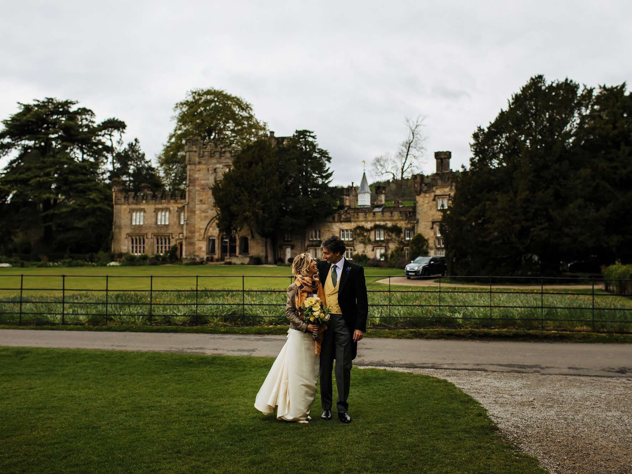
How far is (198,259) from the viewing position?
55782 millimetres

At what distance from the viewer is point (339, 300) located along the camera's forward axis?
255 inches

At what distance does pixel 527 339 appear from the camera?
13.1m

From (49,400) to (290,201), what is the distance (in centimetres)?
4473

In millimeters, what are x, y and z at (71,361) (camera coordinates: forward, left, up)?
(9905, 4302, -2196)

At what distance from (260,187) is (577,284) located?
2962cm

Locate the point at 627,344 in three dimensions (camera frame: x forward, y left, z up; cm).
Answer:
(1243, -694, -239)

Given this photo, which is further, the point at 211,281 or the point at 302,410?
the point at 211,281

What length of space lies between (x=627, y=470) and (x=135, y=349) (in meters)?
9.25

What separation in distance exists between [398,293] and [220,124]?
47.0 metres

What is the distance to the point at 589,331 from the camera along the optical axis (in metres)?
13.7

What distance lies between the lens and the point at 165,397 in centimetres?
747

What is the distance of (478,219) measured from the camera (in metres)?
31.4

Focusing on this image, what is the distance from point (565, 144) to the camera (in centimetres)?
3095

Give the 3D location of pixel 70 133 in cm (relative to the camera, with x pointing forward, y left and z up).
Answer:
(5651, 2465, 1042)

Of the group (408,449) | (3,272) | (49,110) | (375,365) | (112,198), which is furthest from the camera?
(112,198)

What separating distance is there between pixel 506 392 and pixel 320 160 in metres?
47.4

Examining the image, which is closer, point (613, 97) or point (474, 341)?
point (474, 341)

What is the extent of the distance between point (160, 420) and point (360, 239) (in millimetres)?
46898

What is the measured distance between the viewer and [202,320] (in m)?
15.5

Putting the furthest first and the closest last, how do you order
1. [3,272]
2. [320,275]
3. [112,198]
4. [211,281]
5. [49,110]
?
[112,198], [49,110], [3,272], [211,281], [320,275]

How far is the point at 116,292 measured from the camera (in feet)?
68.7

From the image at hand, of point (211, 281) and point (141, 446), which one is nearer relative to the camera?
point (141, 446)
